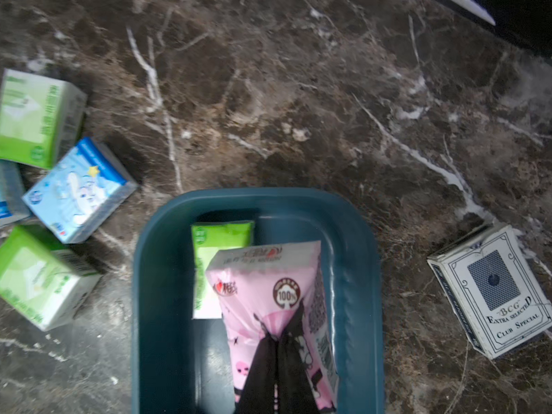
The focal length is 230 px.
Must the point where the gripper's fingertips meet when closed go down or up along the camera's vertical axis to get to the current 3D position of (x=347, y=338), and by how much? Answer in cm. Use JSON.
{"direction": "down", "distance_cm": 5.3}

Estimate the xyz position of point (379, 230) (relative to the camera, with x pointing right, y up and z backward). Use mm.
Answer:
(96, -20, -217)

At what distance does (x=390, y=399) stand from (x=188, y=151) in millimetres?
285

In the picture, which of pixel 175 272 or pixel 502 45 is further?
pixel 502 45

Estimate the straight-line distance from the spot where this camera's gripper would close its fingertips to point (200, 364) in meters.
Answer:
0.158

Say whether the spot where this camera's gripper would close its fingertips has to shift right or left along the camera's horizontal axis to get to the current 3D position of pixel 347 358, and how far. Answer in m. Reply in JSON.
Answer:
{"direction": "right", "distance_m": 0.062}

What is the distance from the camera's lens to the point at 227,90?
22.3 cm

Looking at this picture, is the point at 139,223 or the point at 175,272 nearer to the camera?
the point at 175,272

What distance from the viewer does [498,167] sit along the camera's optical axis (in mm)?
218

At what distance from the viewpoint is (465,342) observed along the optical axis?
0.695 ft

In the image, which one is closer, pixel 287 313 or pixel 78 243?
pixel 287 313

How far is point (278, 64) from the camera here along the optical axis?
0.224m

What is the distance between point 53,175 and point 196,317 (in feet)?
0.543

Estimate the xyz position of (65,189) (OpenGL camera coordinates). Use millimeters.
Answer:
(-178, 13, -194)

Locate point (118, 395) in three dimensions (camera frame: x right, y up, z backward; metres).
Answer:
(-0.149, -0.166, -0.214)

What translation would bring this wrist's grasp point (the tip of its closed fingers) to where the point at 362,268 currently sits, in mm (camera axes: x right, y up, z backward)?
(63, 11, -74)

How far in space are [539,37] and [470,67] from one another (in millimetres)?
78

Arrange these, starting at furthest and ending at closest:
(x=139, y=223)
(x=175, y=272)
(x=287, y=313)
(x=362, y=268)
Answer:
(x=139, y=223) → (x=175, y=272) → (x=362, y=268) → (x=287, y=313)

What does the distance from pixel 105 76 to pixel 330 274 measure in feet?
0.913

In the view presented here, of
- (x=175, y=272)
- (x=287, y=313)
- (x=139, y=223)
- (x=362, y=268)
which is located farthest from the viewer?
(x=139, y=223)

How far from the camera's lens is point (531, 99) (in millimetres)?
220

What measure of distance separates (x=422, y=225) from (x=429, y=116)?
0.096m

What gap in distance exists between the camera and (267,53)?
0.736 ft

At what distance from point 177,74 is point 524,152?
13.13 inches

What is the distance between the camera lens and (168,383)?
0.176 meters

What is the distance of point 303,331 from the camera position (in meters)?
0.088

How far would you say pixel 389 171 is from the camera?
219 millimetres
